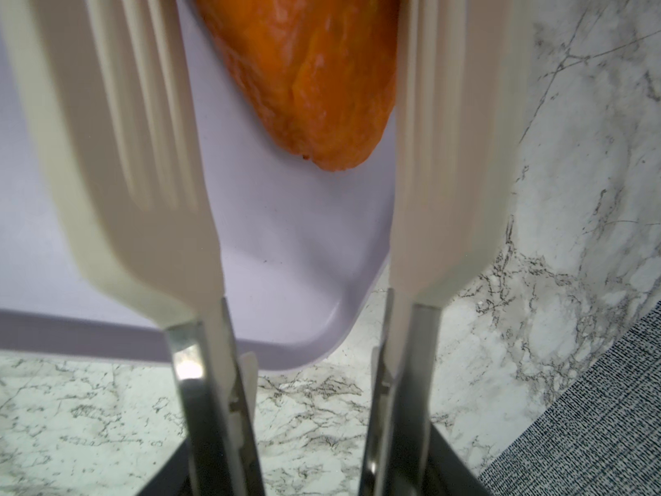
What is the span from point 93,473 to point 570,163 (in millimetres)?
335

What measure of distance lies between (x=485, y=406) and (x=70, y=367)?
340mm

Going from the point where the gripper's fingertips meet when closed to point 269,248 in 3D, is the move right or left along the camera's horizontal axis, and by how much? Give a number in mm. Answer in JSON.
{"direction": "left", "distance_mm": 23}

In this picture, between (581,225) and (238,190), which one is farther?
(581,225)

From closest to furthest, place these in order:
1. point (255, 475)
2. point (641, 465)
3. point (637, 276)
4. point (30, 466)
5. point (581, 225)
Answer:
point (255, 475), point (30, 466), point (581, 225), point (637, 276), point (641, 465)

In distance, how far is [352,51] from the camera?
73mm

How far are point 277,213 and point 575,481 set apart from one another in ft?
1.67

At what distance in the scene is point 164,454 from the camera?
168 millimetres

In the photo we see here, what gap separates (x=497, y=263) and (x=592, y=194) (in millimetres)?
83

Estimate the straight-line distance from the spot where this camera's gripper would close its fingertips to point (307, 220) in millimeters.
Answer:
69

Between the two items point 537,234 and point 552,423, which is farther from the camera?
point 552,423

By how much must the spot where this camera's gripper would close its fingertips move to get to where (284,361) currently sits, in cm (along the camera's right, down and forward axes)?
(-2.0, 1.2, 6.0)

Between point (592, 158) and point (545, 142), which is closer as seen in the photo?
point (545, 142)

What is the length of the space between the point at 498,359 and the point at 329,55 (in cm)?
28.3

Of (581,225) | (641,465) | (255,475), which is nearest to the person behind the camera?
(255,475)

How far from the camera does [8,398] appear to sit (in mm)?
120

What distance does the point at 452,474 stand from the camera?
0.06 metres

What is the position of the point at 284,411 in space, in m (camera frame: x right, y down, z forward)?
(-0.032, 0.103, 0.190)

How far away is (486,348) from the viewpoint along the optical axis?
0.25m

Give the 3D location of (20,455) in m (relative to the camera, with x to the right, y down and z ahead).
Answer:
(-0.155, 0.097, 0.134)

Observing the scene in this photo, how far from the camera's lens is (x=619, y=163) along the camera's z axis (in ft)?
0.66

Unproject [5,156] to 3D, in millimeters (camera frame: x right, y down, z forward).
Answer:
(-104, -27, 82)

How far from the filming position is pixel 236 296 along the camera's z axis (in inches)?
5.28

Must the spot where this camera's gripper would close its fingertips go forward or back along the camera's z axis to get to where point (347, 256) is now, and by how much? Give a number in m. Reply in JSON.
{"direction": "forward", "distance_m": 0.051}

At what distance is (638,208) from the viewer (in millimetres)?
234

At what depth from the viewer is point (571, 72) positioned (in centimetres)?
15.2

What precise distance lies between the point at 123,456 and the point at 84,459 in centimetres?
1.8
